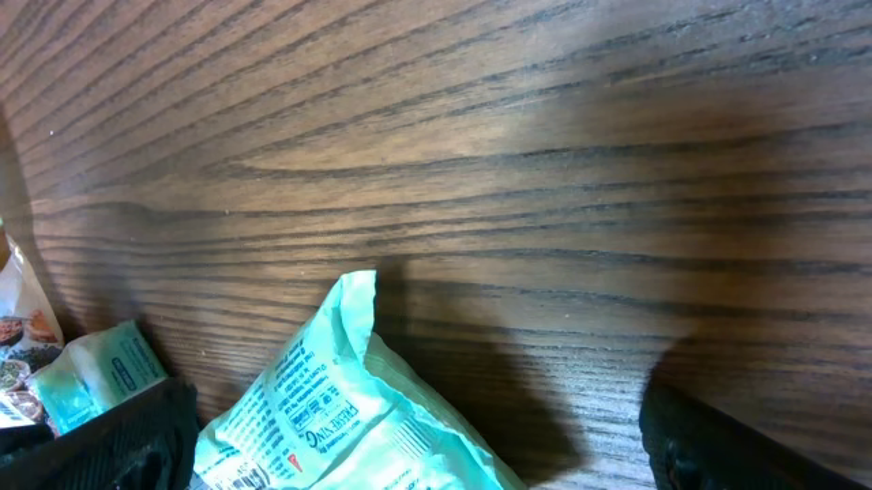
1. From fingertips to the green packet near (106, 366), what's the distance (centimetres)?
14.3
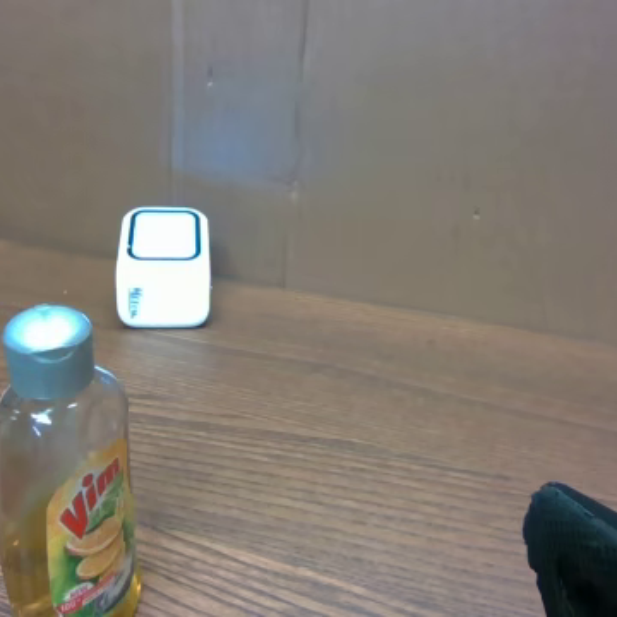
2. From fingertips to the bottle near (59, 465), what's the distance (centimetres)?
14.4
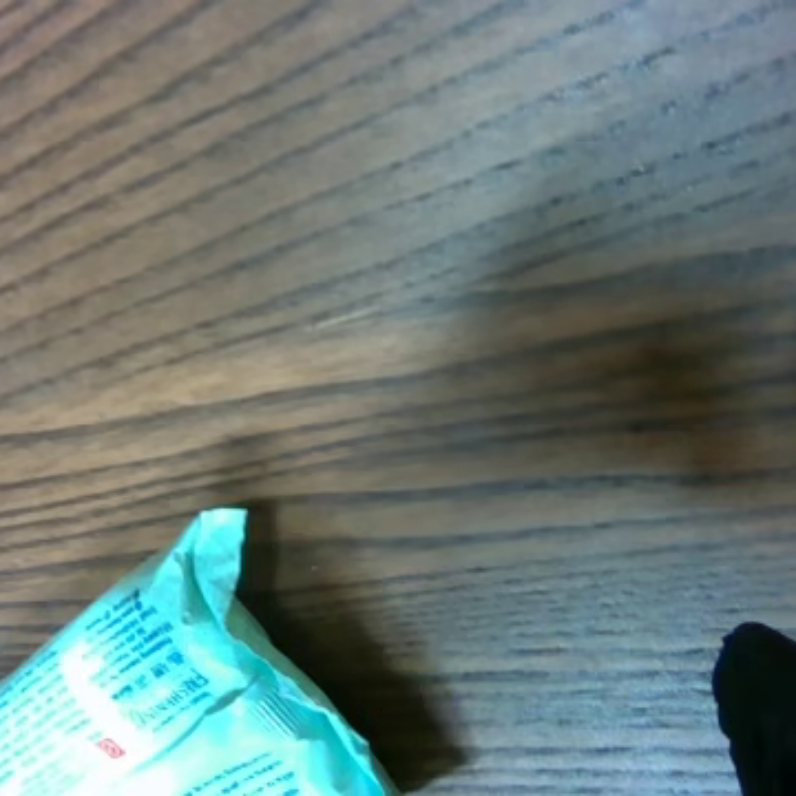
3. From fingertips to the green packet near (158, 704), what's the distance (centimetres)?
5.7
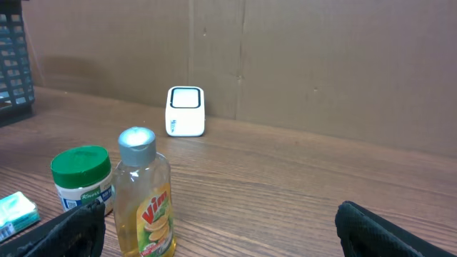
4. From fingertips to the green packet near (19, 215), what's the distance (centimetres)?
33.0
